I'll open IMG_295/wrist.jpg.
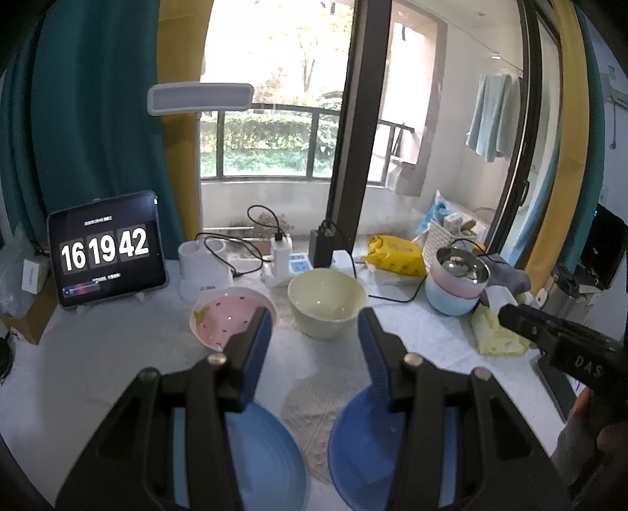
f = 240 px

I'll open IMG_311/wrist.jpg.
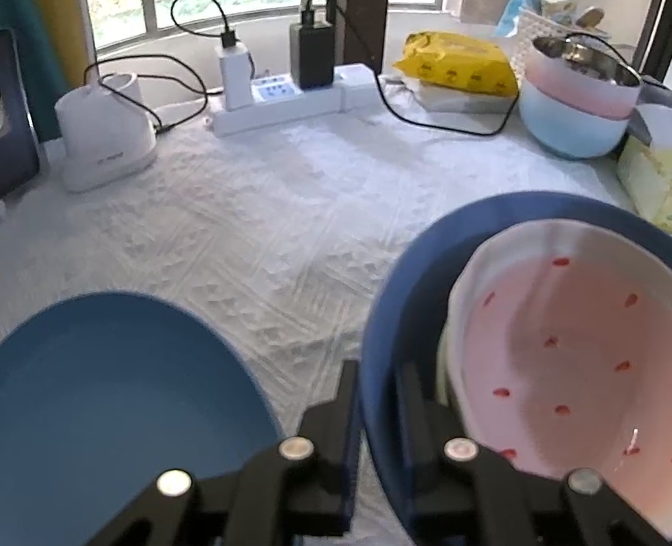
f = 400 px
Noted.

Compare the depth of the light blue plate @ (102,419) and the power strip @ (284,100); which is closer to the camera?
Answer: The light blue plate
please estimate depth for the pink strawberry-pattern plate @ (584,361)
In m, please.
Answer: Roughly 0.149 meters
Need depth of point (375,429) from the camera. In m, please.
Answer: Roughly 0.098 meters
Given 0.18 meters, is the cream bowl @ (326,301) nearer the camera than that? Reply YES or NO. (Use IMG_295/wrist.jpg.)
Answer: NO
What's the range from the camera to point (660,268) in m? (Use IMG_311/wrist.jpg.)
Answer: Roughly 0.124 meters
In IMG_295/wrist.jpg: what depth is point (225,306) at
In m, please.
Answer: Roughly 0.342 meters
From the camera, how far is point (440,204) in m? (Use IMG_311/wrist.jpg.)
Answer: Roughly 0.297 meters
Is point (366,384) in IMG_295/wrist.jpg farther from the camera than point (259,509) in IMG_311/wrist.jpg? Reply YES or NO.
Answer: YES
